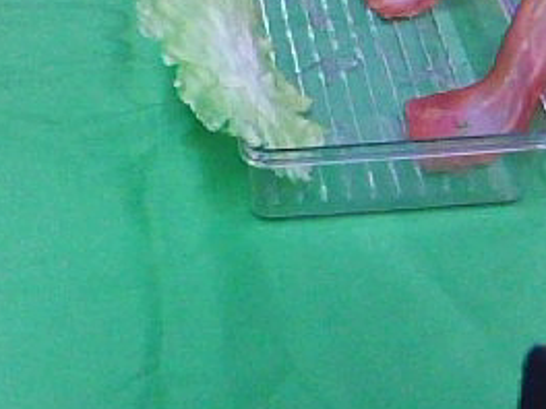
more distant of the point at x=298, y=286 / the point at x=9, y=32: The point at x=9, y=32.
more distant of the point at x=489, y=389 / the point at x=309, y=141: The point at x=309, y=141.
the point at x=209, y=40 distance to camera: 16.8 inches.
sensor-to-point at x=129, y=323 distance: 16.3 inches.
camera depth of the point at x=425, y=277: 17.2 inches.
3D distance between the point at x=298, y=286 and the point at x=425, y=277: 2.1 inches.
